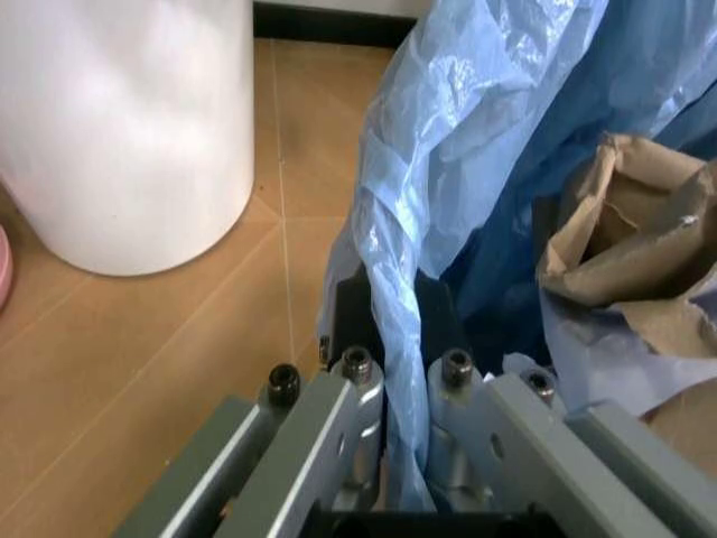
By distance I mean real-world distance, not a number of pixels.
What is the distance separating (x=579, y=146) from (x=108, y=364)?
0.513m

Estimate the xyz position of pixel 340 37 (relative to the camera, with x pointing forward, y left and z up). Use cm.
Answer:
(87.0, 4.3, 43.0)

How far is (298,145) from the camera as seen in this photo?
68.7cm

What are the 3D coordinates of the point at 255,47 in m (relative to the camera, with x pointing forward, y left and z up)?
(0.806, 0.230, 0.382)

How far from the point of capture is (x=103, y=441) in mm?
403

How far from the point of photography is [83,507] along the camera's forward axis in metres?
0.372

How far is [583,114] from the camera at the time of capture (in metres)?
0.148

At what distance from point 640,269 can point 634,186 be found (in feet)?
0.082

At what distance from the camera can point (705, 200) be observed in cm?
10.6

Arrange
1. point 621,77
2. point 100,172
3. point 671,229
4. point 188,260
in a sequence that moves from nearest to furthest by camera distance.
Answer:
point 671,229 → point 621,77 → point 100,172 → point 188,260

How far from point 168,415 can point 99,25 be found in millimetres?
313

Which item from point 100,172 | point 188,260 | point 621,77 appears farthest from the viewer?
point 188,260

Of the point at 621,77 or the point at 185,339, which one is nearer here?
the point at 621,77

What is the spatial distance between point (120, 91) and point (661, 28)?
40.0 cm

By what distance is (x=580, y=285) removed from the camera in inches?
5.12

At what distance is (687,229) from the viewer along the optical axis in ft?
0.361

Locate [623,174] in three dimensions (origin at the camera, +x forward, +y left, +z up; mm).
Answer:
(130, -97, 27)

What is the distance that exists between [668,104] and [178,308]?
0.518 meters

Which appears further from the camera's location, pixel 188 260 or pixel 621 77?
pixel 188 260

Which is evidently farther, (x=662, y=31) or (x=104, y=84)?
(x=104, y=84)

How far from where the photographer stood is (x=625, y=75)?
5.37 inches

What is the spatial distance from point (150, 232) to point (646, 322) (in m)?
0.498

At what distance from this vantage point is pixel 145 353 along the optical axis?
0.456 m
